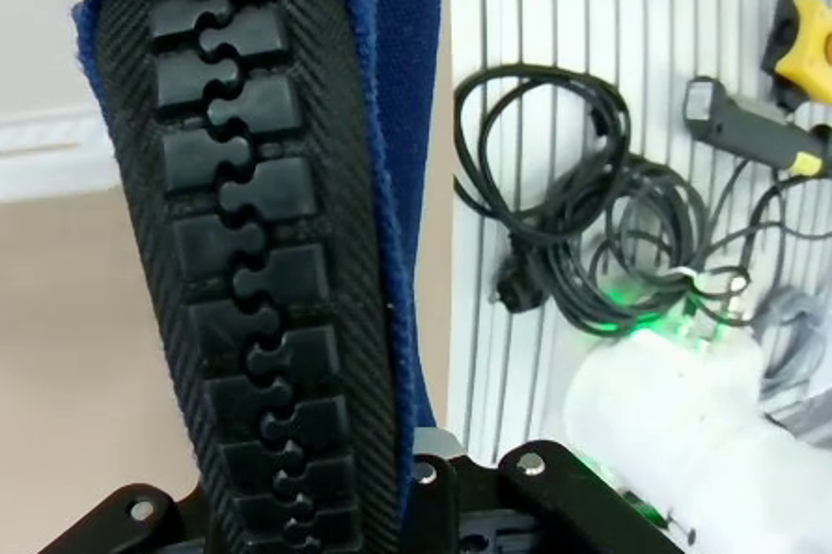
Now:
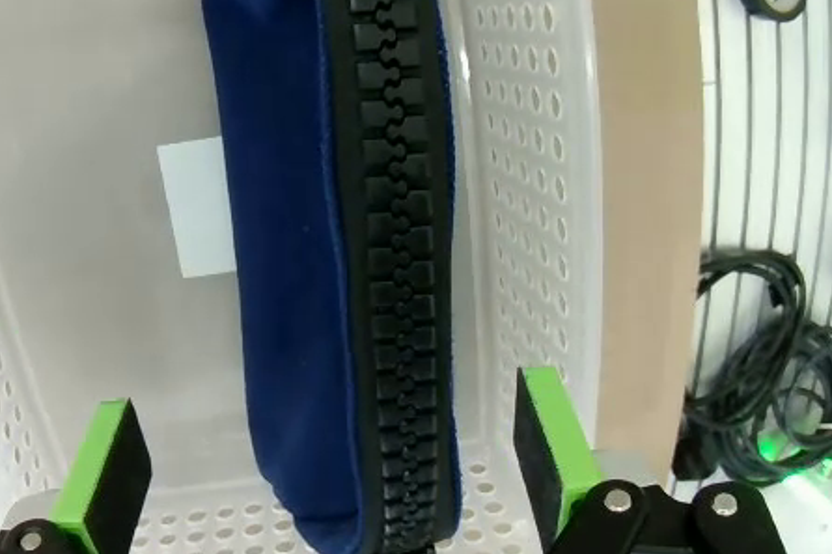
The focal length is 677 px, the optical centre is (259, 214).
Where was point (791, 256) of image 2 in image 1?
[612, 86]
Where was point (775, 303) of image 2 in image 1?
[599, 132]
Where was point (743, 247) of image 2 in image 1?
[555, 66]
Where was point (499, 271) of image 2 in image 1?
out of view
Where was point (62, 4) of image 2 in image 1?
out of view
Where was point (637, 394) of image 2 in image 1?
hidden
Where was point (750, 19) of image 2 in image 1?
out of view
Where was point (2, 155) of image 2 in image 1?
out of view
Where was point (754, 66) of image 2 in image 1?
out of view
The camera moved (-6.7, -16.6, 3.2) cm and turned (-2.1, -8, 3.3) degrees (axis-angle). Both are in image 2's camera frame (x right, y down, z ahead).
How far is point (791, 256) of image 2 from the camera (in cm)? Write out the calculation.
In image 1: (612, 86)
Lens distortion: too large to triangulate
Depth by eye: about 40.1 cm
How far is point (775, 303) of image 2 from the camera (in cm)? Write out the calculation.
In image 1: (599, 132)
Lens distortion: too large to triangulate
Depth by eye: about 40.9 cm
